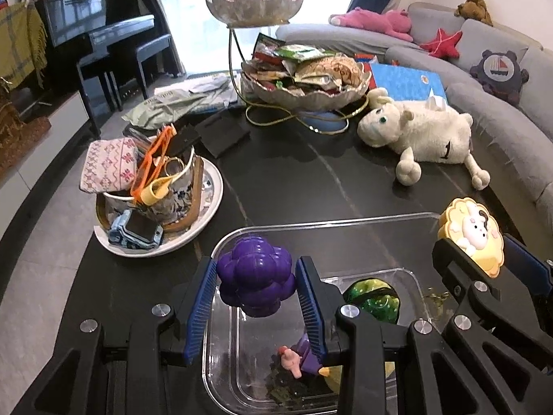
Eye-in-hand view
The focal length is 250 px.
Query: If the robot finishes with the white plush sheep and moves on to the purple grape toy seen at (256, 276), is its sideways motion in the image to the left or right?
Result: left
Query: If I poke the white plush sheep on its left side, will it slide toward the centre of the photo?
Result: no
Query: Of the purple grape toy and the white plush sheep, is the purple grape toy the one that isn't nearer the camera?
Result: no
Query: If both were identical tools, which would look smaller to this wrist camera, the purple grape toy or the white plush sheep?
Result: the white plush sheep
